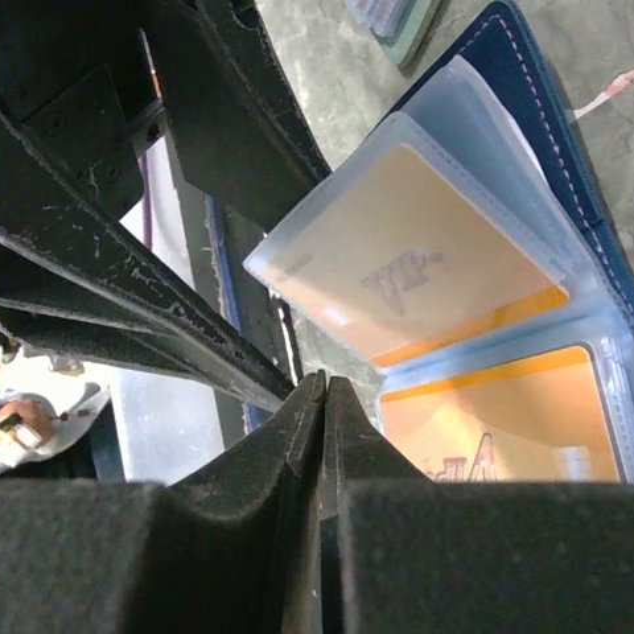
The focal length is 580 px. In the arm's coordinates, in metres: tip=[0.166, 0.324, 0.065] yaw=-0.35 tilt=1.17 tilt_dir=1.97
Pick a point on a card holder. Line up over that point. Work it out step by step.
Card holder: pixel (451, 227)
Where the gripper would land: (440, 368)
Error right in the picture ≈ 0.025 m
Error up in the picture ≈ 0.040 m
Picture right, in the arm's axes = (cos(yaw), sin(yaw)) = (cos(-0.35), sin(-0.35)) = (0.939, -0.343)
Picture up, in the arm's axes = (-sin(yaw), cos(yaw)) = (0.343, 0.939)
Move = error right · picture right + error up · picture up = 0.025 · (0.939, -0.343) + 0.040 · (0.343, 0.939) = (0.037, 0.029) m
New position = tip + move = (0.166, 0.324) + (0.037, 0.029) = (0.203, 0.353) m
Distance to move = √(0.037² + 0.029²) = 0.047 m
Lined up already (within 0.02 m)? 0.047 ≥ 0.02, so no
